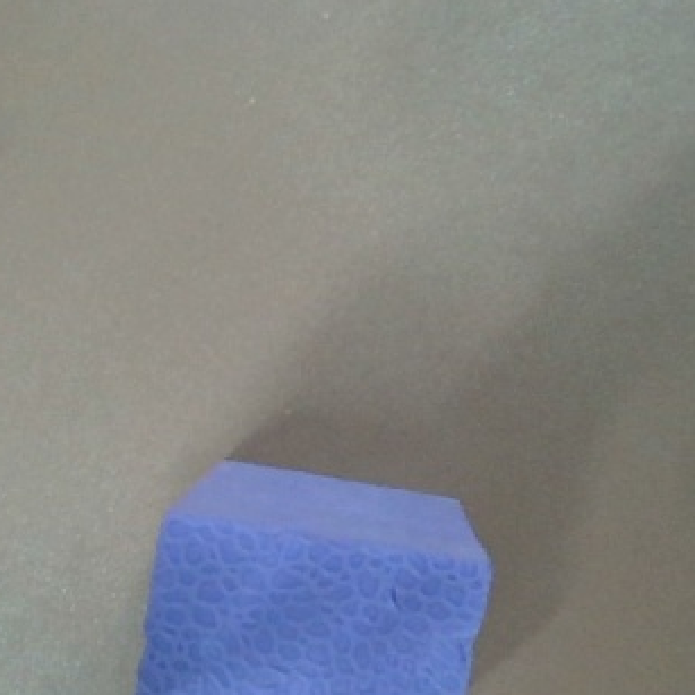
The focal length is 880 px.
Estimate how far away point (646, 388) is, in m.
0.21
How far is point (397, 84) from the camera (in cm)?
20.1
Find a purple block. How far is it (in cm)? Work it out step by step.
Pixel: (306, 664)
Endpoints: (144, 630), (467, 688)
Size in pixels = sqrt((467 - 144)**2 + (688 - 630)**2) = 328 px
Actual size ~ 5.8 cm
Depth = focal length * actual size / size in pixels = 880 * 5.8 / 328 = 15.6 cm
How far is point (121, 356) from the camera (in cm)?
21.0
